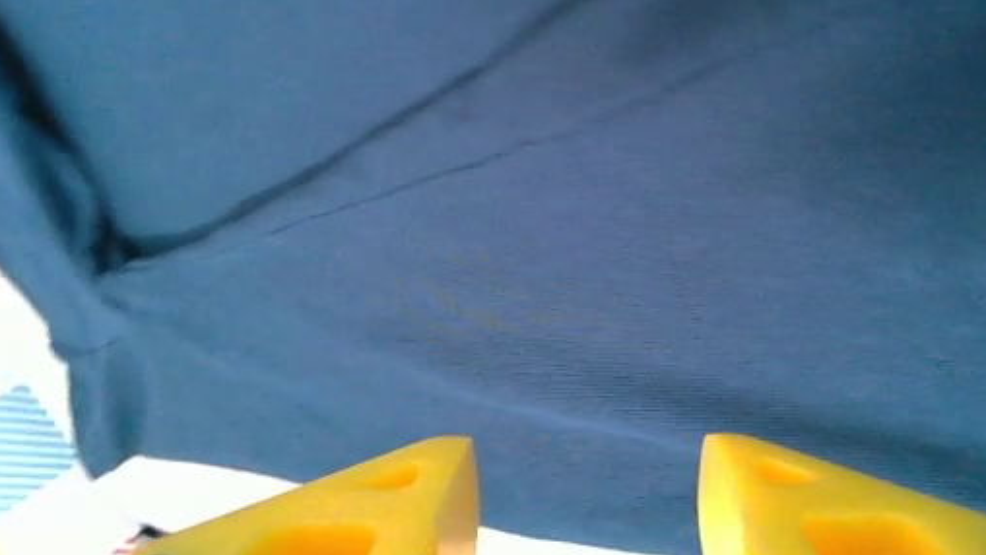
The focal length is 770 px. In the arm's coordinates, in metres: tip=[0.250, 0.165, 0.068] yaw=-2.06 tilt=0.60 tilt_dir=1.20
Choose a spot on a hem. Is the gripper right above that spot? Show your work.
Hem: at (602, 486)
Going straight down, the gripper lands at: (771, 243)
Gap right in the image: about -0.037 m
Gap up in the image: about -0.094 m
Image right, in the arm's axes = (cos(yaw), sin(yaw)) = (cos(-2.06), sin(-2.06)) = (-0.470, -0.883)
Image up, in the arm's axes = (-sin(yaw), cos(yaw)) = (0.883, -0.470)
Move = gap right * image right + gap up * image up = -0.037 * (-0.470, -0.883) + (-0.094) * (0.883, -0.470) = (-0.066, 0.077) m
Target = tip + move = (0.250, 0.165) + (-0.066, 0.077) = (0.184, 0.242) m
Length of the move = sqrt((-0.066)^2 + 0.077^2) = 0.101 m
Lined up (within 0.02 m)? 0.101 >= 0.02, so no
